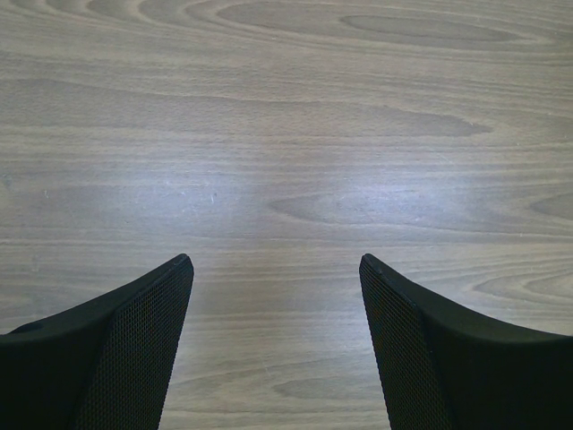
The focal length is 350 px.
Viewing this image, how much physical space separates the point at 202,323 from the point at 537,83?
1.102 ft

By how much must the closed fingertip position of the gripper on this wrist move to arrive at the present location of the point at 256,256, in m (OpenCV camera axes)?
(-0.018, 0.009, 0.111)

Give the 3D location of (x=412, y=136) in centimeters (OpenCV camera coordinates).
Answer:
(9.8, -6.6, 27.8)

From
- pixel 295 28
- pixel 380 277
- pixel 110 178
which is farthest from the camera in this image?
pixel 295 28

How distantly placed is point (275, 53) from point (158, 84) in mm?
91

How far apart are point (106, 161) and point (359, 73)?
202mm

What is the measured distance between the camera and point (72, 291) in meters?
0.244

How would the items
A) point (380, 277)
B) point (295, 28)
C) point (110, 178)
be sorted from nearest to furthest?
point (380, 277)
point (110, 178)
point (295, 28)

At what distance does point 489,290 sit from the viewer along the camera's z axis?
282 millimetres

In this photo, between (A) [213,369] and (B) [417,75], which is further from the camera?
(B) [417,75]

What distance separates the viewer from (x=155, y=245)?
0.826 ft

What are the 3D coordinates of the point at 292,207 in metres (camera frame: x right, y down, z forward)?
(0.003, -0.009, 0.265)

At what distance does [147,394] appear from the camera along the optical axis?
4.10 inches

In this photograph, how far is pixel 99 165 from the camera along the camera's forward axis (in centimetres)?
24.9

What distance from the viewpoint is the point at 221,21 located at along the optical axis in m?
0.263

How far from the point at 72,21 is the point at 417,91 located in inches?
10.43

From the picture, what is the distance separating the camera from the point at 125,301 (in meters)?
0.094

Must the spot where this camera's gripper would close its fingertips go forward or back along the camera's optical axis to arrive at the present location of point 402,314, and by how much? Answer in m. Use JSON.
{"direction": "back", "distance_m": 0.052}

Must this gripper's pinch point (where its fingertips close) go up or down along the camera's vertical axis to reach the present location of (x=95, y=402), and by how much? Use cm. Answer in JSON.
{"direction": "down", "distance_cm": 2.2}

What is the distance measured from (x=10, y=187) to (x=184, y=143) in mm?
123

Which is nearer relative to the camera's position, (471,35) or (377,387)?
(377,387)

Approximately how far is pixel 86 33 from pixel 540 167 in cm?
37.2

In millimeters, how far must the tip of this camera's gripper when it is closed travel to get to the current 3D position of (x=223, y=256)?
116

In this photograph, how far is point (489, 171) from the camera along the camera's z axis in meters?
0.286

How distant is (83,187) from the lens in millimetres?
247

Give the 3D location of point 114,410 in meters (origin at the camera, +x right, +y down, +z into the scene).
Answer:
(-0.043, 0.047, 0.085)
